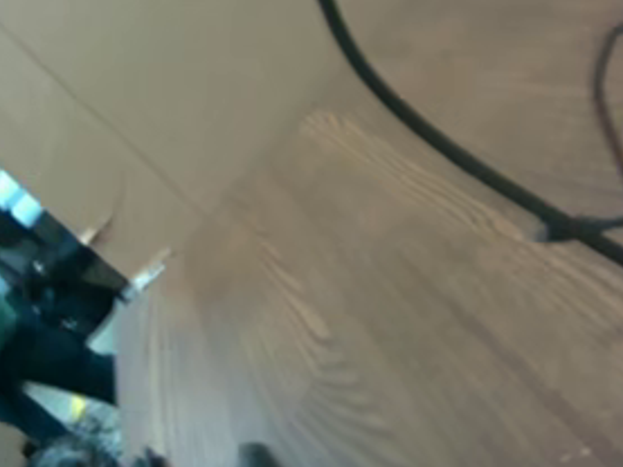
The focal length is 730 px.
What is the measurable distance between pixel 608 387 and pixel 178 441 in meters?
0.407

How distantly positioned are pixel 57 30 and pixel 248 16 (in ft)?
0.888

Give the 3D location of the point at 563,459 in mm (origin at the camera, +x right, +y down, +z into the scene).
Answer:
(128, 118, 414)

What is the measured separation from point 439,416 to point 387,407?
4.8 centimetres

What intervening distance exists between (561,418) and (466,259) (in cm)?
17.1

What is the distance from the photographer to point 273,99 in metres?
1.067

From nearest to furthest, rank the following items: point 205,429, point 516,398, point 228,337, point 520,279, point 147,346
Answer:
point 516,398 → point 520,279 → point 205,429 → point 228,337 → point 147,346

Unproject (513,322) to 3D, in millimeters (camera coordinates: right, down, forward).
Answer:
(127, 57, 505)

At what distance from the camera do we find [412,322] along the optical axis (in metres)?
0.575

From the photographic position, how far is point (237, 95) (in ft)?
3.459

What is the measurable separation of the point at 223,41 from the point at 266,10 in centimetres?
7.4

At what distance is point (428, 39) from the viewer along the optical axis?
3.022 feet

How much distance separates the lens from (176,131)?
41.32 inches

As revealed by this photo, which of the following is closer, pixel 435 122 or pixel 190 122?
pixel 435 122

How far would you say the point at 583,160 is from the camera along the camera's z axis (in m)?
0.567

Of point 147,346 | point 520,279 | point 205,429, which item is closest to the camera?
point 520,279

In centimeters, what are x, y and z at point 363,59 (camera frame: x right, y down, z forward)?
(6.6, -24.1, 103.1)

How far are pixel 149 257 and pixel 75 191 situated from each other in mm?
150

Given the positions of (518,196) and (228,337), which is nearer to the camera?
(518,196)

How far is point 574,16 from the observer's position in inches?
28.07

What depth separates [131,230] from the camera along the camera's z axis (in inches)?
42.31

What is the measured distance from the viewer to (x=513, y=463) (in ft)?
1.419

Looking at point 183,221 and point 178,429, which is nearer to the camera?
point 178,429
